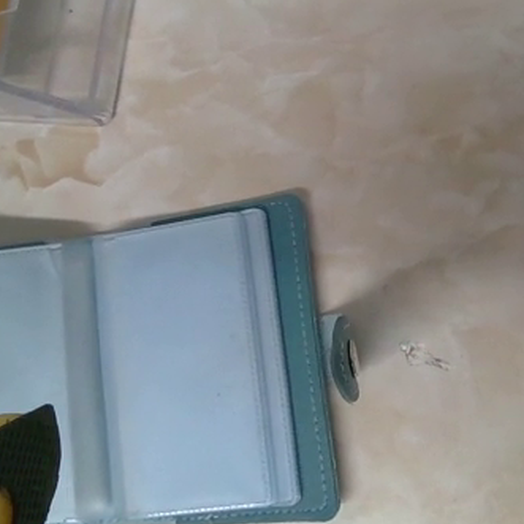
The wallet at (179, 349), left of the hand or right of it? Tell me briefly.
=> I'd say left.
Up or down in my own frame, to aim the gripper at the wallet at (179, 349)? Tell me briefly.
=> Move down.
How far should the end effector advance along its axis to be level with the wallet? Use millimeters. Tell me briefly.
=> Approximately 101 mm.
